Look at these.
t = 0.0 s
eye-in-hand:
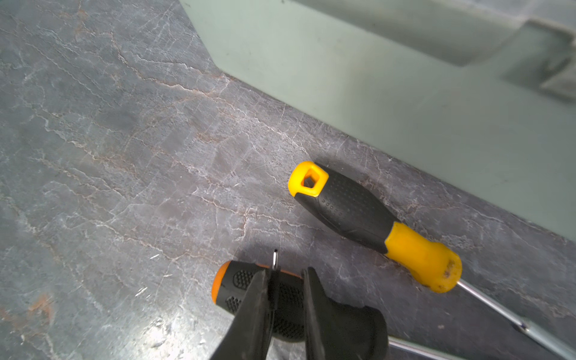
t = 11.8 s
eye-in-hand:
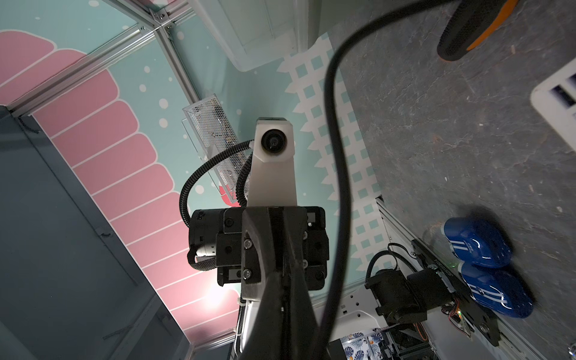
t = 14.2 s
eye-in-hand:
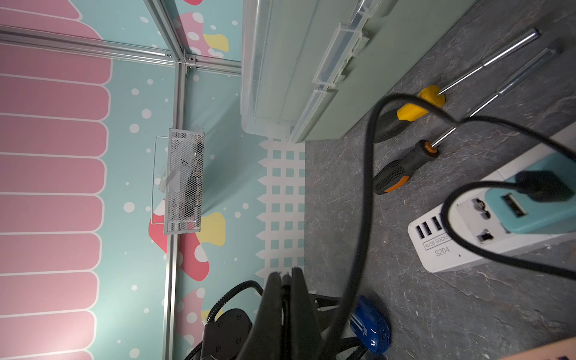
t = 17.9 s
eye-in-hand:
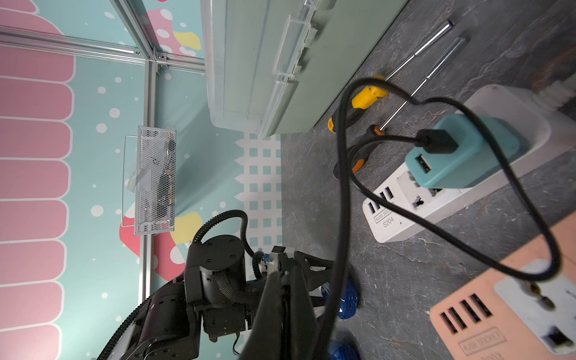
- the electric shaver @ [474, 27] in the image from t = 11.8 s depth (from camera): 5.8 inches.
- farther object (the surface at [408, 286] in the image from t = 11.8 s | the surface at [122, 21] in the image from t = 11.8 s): The surface at [122, 21] in the image from t = 11.8 s.
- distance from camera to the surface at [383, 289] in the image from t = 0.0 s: 5.1 inches.
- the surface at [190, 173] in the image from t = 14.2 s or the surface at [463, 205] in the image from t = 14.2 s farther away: The surface at [190, 173] in the image from t = 14.2 s.
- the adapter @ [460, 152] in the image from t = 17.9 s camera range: 4.2 inches.
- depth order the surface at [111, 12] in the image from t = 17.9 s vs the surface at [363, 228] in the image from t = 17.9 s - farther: The surface at [111, 12] in the image from t = 17.9 s.
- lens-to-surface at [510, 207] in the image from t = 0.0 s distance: 5.0 inches.
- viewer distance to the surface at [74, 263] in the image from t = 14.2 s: 23.6 inches.
